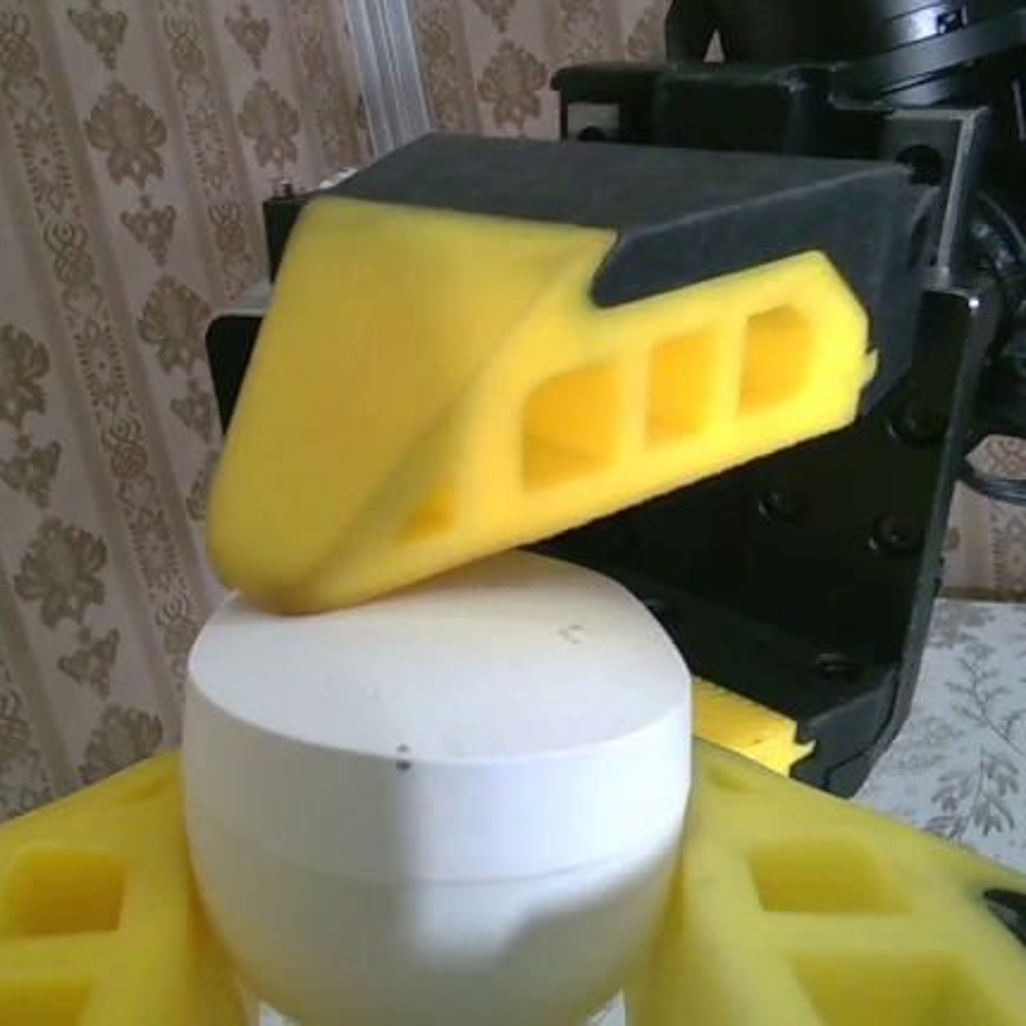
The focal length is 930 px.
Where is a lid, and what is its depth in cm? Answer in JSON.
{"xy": [480, 721], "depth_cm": 6.4}
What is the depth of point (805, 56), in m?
0.166
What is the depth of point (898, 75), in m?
0.159
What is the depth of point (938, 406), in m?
0.111
